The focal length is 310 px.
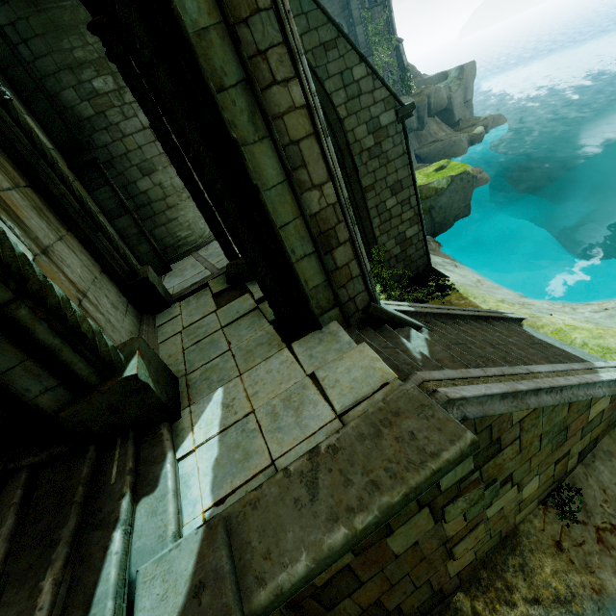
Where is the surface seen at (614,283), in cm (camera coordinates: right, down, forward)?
(999, -80, 1004)

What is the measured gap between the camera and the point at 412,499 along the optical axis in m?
2.52

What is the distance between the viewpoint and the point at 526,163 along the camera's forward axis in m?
29.9

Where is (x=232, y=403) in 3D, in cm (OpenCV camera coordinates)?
(-99, 125, 404)

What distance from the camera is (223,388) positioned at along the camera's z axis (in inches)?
171

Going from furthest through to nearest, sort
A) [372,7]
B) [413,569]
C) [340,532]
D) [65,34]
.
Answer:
[372,7]
[65,34]
[413,569]
[340,532]

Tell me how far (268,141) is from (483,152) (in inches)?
1247

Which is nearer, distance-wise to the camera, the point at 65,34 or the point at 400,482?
the point at 400,482

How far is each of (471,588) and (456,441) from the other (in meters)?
4.84

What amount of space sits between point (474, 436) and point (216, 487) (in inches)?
99.6

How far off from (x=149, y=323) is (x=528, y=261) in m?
14.9

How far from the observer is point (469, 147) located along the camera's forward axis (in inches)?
1009

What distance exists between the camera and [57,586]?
254 centimetres

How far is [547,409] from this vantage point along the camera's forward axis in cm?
397

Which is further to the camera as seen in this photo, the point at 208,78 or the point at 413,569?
the point at 413,569

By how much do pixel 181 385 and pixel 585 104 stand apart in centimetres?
6972

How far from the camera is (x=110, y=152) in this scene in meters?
9.53

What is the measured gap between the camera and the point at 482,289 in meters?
10.5

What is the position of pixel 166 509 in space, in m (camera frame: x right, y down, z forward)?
(-1.39, 1.98, 3.03)

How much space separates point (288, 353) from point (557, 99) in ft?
234

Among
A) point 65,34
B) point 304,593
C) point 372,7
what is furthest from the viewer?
point 372,7

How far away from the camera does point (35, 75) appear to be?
8.62 m
